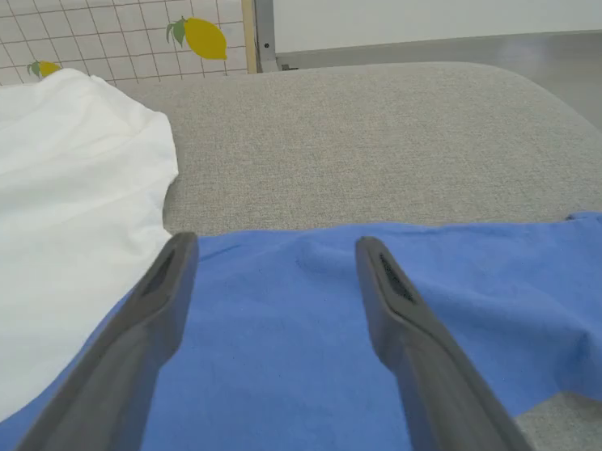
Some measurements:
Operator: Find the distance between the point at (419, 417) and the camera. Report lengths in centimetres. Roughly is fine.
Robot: 7 centimetres
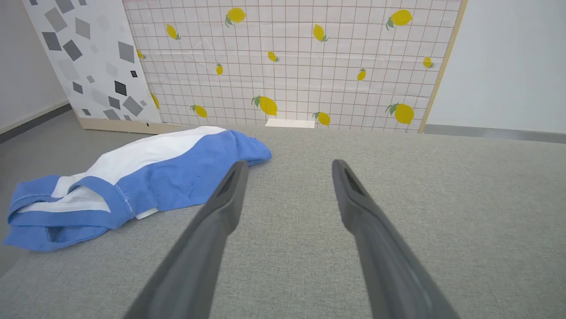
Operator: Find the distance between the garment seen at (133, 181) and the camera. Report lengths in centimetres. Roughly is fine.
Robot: 25 centimetres
